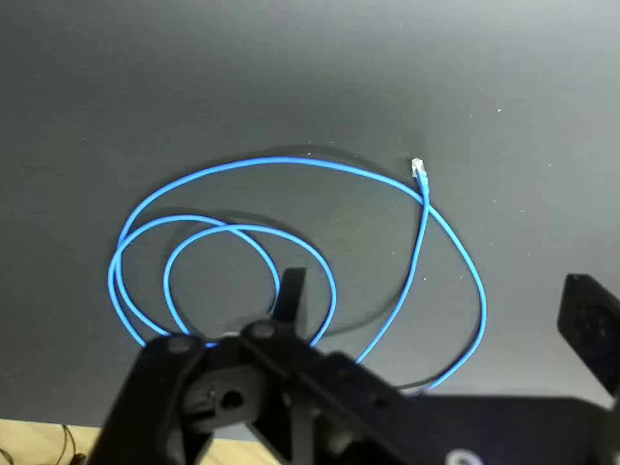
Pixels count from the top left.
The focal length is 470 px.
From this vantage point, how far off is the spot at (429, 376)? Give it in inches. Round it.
26 in
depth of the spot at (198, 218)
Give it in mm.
560 mm
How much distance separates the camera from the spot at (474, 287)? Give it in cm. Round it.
59 cm
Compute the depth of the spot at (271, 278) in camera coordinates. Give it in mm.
598 mm
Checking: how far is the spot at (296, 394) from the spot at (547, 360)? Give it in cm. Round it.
65 cm
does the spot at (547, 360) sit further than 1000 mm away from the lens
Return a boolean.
False
